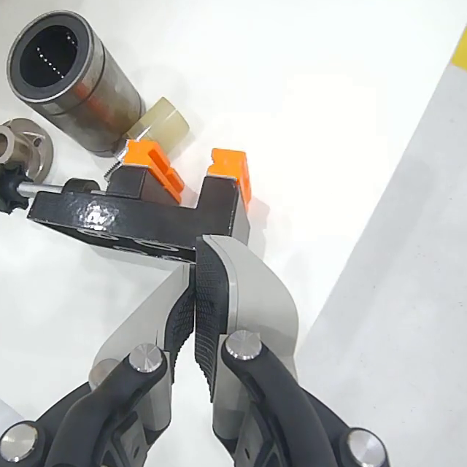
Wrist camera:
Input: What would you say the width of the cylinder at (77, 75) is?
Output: 47 mm
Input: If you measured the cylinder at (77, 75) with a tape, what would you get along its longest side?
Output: 80 mm
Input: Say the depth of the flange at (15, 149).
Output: 230 mm
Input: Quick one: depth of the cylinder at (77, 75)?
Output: 169 mm
